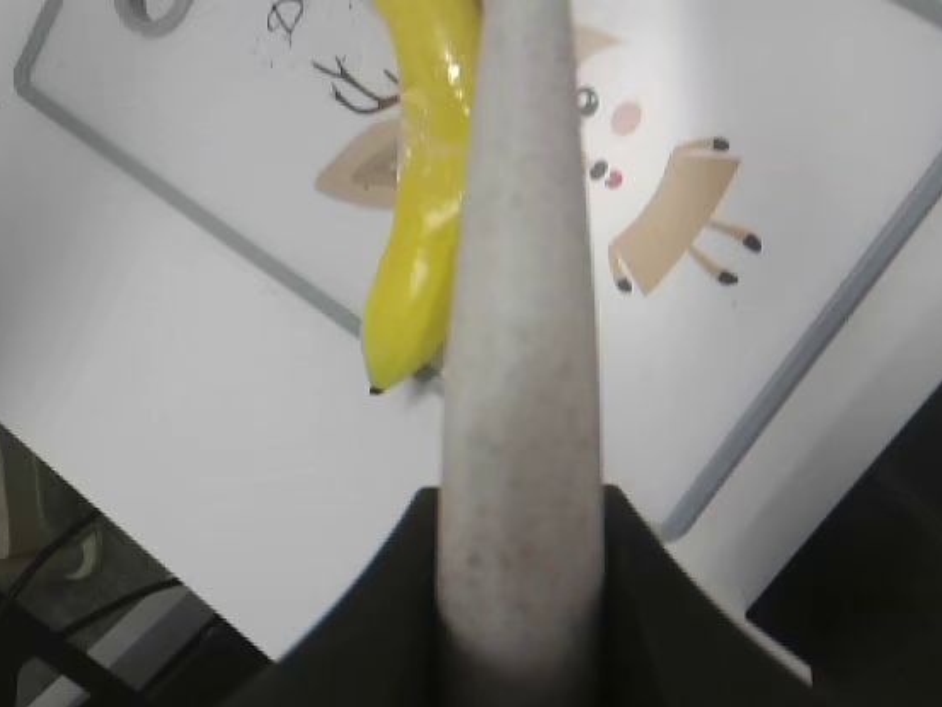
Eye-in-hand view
- the knife handle at (x=511, y=305) in-plane end effector correction: left: 1mm and up: 43mm
- the banana at (x=418, y=254) distance (gripper tips): 207mm
